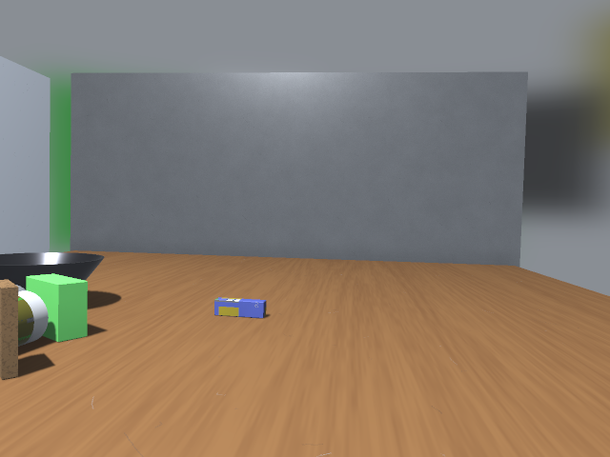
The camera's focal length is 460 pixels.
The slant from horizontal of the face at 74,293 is 90 deg.
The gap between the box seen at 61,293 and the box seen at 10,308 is 5.4 cm.
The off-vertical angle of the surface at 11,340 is 0 deg.
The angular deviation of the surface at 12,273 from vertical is 37 deg.
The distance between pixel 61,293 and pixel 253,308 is 18.3 cm.
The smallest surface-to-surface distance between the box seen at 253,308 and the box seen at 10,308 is 20.1 cm.
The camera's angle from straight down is 88 deg.
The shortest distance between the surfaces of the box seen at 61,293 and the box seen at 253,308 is 13.1 cm.
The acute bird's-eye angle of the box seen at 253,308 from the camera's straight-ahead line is 80 deg.
